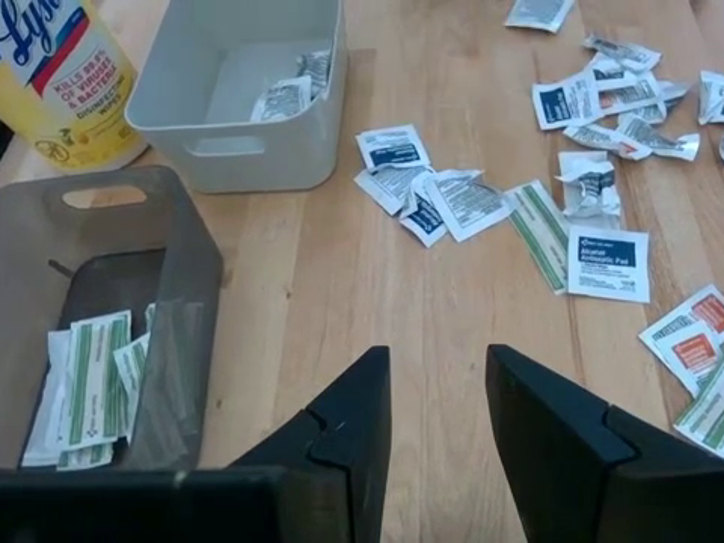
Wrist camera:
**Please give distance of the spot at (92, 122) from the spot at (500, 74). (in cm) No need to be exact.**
~33 cm.

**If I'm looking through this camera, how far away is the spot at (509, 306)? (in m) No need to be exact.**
~0.31 m.

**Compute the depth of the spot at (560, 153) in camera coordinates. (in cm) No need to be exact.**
~36 cm.

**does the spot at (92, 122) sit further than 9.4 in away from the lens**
Yes.

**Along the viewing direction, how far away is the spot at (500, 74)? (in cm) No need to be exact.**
~42 cm.

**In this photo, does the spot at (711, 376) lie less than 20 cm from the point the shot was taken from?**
No.

